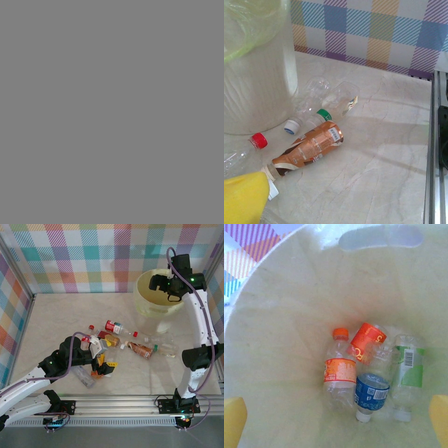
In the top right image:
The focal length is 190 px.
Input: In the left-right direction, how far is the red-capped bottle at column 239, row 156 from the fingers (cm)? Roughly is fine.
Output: 24 centimetres to the left.
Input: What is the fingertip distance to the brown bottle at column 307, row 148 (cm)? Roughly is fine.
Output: 27 centimetres.
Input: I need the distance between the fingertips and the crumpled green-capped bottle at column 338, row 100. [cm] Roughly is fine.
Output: 42 centimetres.
